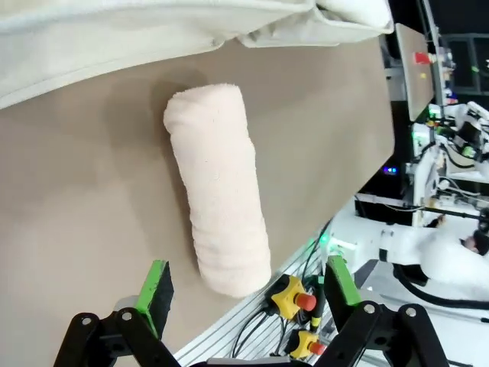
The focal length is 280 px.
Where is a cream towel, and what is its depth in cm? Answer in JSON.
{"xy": [222, 192], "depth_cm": 24.0}
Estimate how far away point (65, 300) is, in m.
0.20
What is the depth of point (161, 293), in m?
0.12
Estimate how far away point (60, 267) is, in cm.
19.9
